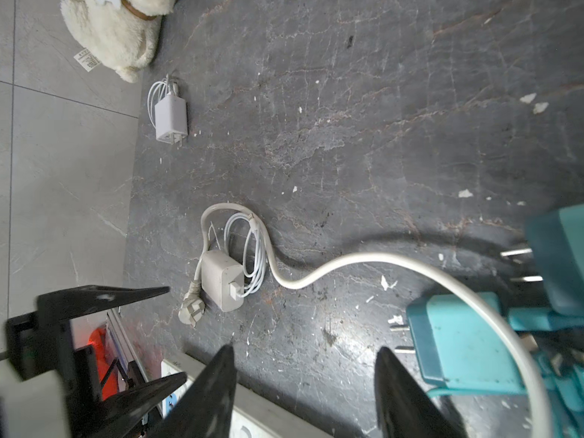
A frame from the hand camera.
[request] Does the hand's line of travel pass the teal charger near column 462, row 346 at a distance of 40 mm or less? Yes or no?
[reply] No.
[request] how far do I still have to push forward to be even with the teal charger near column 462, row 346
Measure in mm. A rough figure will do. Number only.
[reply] 22
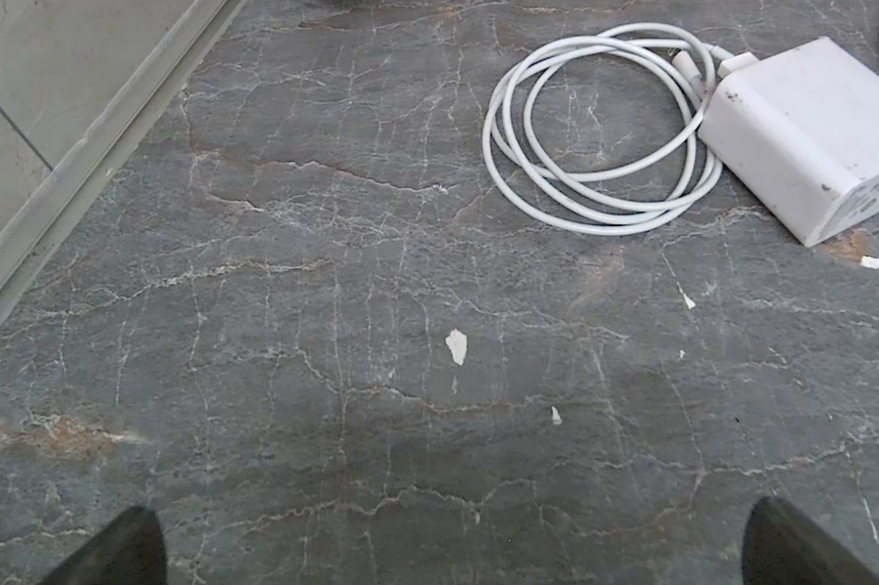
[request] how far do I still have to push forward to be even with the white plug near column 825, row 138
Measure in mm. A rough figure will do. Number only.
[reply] 102
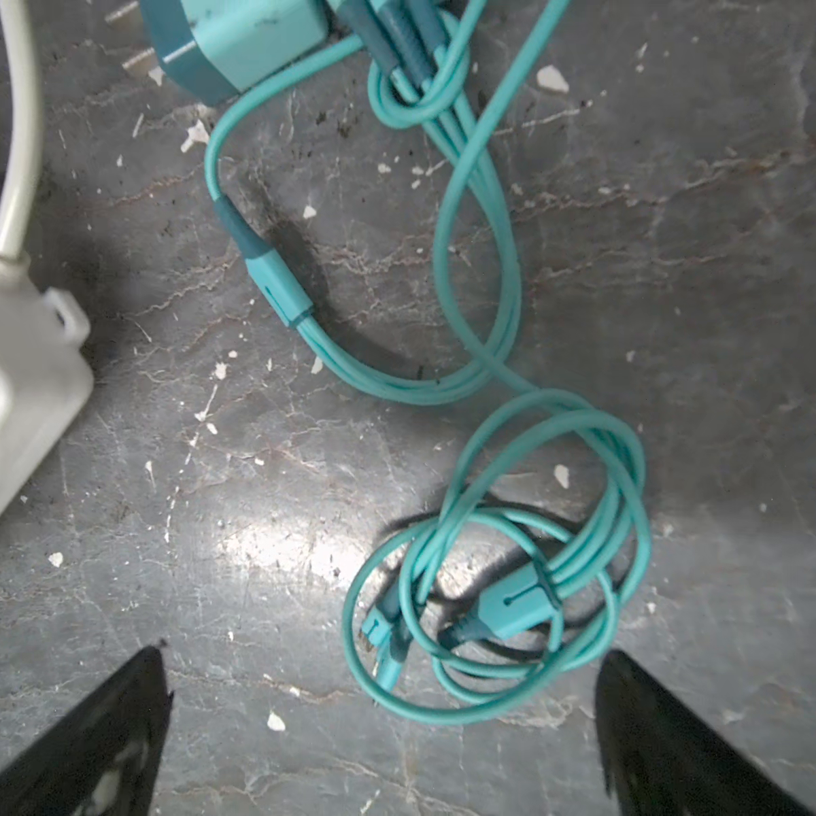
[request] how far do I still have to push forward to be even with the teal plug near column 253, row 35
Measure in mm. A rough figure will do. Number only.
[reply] 84
